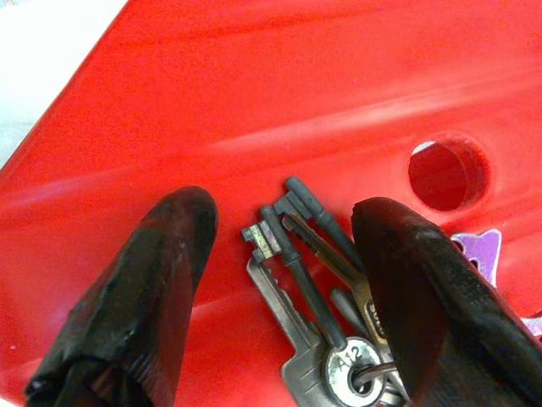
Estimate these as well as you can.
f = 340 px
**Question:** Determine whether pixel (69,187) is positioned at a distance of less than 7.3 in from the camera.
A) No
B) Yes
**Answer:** B) Yes

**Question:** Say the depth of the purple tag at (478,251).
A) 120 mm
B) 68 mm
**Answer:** A) 120 mm

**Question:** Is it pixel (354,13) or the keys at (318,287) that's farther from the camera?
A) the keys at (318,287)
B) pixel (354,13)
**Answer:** B) pixel (354,13)

